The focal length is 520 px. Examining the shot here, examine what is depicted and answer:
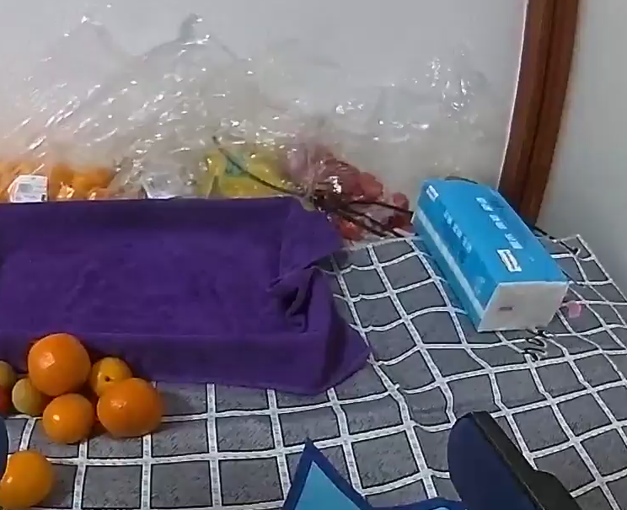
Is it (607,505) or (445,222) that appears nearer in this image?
(607,505)

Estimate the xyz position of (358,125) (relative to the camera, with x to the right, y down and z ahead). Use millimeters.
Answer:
(54, -148, 585)

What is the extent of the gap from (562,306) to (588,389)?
0.405 feet

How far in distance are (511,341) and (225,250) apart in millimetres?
276

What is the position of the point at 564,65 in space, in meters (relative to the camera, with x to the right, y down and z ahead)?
(0.347, -0.251, 0.614)

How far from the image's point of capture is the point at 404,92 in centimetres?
63.7

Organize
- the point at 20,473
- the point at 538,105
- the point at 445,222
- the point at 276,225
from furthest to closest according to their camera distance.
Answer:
the point at 538,105, the point at 276,225, the point at 445,222, the point at 20,473

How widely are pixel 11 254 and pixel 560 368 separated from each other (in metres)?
0.521

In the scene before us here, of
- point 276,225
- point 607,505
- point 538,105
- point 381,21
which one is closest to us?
point 607,505

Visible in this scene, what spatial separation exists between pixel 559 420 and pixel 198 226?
1.232 ft

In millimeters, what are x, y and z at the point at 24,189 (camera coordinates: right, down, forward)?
(-328, -78, 526)

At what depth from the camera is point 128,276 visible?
17.75 inches

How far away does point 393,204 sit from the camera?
563 millimetres

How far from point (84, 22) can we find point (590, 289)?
0.600m

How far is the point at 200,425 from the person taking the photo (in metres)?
0.325

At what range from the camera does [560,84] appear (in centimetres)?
62.8

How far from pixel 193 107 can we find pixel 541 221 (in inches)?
20.26

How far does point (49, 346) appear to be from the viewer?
0.994 ft

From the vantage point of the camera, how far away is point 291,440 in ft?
1.056

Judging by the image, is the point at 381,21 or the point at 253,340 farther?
the point at 381,21

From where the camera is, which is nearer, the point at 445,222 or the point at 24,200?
the point at 445,222

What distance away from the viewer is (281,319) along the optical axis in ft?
1.369

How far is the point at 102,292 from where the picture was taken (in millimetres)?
426
